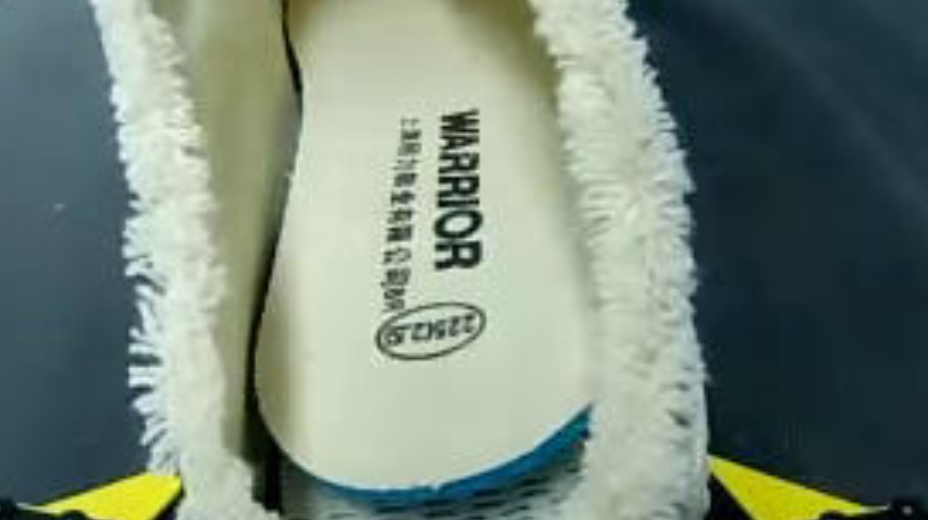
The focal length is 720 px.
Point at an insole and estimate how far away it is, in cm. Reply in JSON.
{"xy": [423, 372], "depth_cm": 9.0}
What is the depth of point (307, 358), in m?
0.095
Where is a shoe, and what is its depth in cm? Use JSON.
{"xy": [409, 253], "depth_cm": 10.4}
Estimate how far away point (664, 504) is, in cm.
6.5
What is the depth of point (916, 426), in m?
0.105
